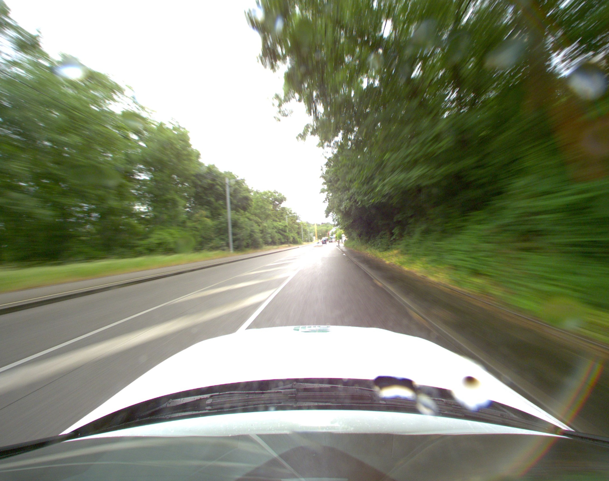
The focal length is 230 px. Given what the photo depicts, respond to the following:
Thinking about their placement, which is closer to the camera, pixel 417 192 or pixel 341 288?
pixel 341 288

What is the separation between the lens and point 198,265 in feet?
49.0

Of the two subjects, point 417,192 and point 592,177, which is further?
point 417,192

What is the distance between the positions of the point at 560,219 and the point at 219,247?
26.2 metres

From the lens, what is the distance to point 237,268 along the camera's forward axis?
514 inches

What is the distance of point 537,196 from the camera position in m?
4.53

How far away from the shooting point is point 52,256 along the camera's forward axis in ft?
47.5

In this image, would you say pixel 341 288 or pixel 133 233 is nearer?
pixel 341 288

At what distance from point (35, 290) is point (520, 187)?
1483 centimetres

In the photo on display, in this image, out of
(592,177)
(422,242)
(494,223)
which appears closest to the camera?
(592,177)

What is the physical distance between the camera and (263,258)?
20.4 m

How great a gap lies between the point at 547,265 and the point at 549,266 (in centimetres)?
11

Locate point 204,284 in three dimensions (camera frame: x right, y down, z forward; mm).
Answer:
(-3766, 1630, 8268)

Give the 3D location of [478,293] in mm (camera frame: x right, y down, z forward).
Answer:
(3716, 1168, 4994)

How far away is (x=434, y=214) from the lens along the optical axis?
30.6 ft

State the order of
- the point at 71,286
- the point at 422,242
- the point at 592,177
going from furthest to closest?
1. the point at 422,242
2. the point at 71,286
3. the point at 592,177

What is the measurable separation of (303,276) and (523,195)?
286 inches

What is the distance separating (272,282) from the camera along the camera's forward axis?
8.54 metres

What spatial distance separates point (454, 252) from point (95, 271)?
1479 cm

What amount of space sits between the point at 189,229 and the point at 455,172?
899 inches

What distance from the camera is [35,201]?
1164 centimetres

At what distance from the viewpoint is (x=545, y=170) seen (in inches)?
195

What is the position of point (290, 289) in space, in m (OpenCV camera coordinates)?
(-0.57, 1.55, 7.07)
